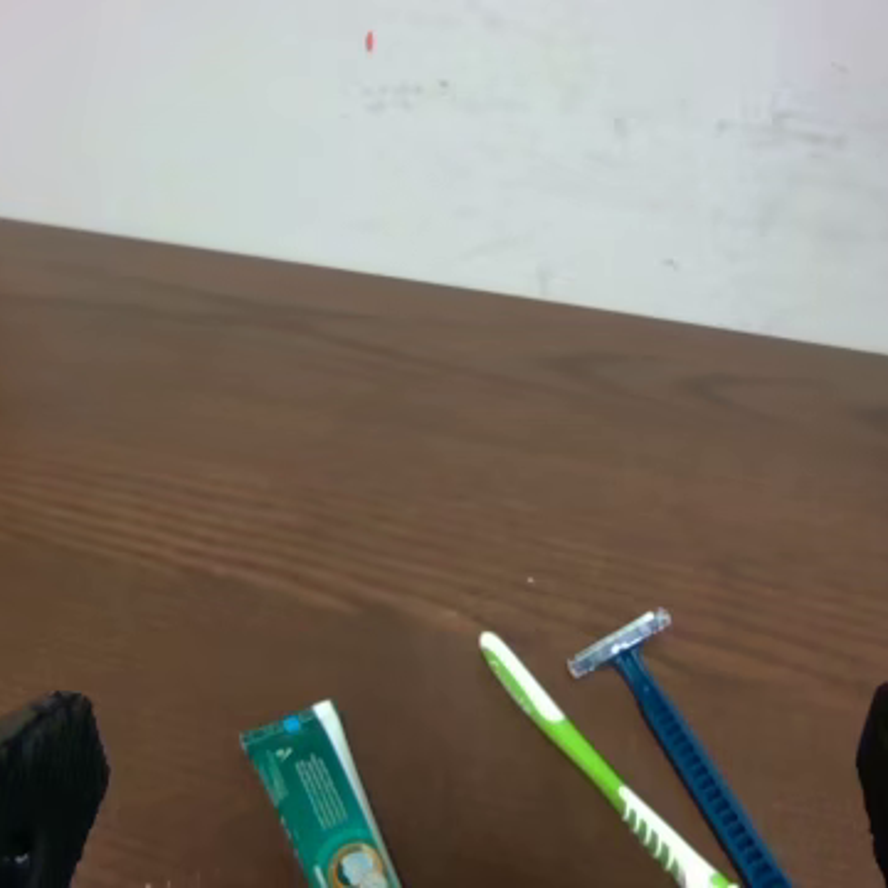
**Question:** Before grasping the green toothbrush, does the gripper need to go left?
**Answer:** No.

**Question:** I want to know the distance between the gripper fingertips and the green toothpaste tube. Report lengths in cm.
**Answer:** 18.9 centimetres.

**Question:** Determine if the end effector, advanced 6 centimetres along its pointing direction, would still be short of the green toothbrush.
**Answer:** Yes.

**Question:** Up or down in my own frame, to aim at the green toothbrush?
**Answer:** Down.

